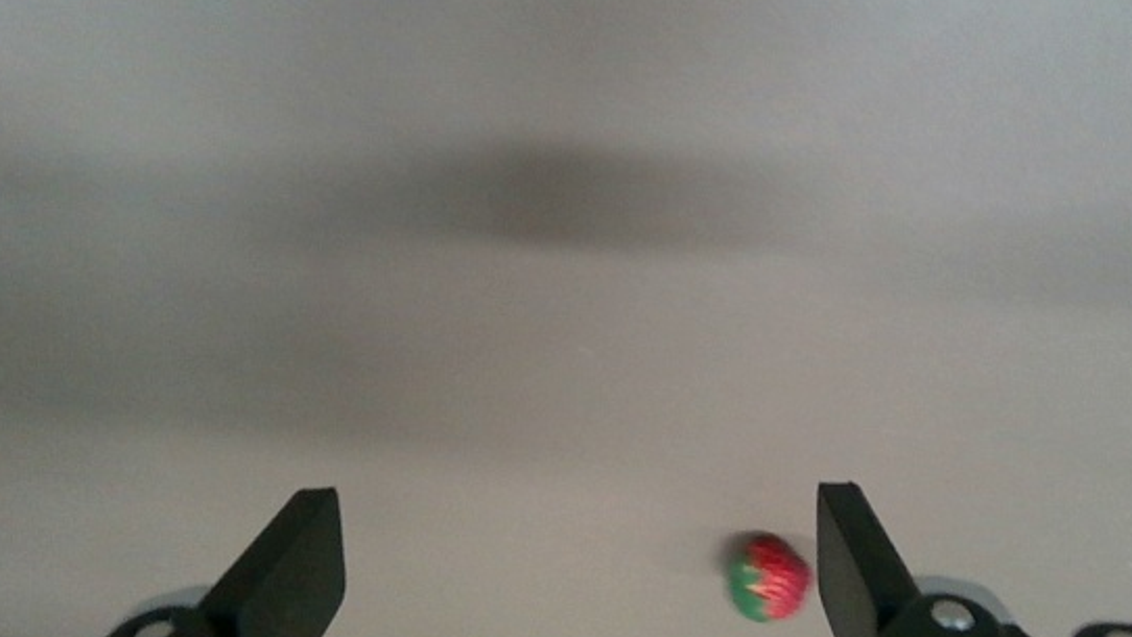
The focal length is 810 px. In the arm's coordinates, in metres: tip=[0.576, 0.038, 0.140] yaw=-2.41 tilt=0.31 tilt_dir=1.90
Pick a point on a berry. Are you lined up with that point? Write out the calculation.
Berry: at (771, 577)
Spot straight below the gripper: (647, 217)
Error right in the image ≈ 0.053 m
Error up in the image ≈ -0.155 m
Image right, in the arm's axes = (cos(yaw), sin(yaw)) = (cos(-2.41), sin(-2.41)) = (-0.744, -0.668)
Image up, in the arm's axes = (-sin(yaw), cos(yaw)) = (0.668, -0.744)
Move = error right × image right + error up × image up = 0.053 × (-0.744, -0.668) + (-0.155) × (0.668, -0.744) = (-0.143, 0.080) m
Goal = tip + move = (0.576, 0.038) + (-0.143, 0.080) = (0.433, 0.118) m
Length of the move = √((-0.143)² + 0.080²) = 0.164 m
Lined up (within 0.02 m)? 0.164 ≥ 0.02, so no
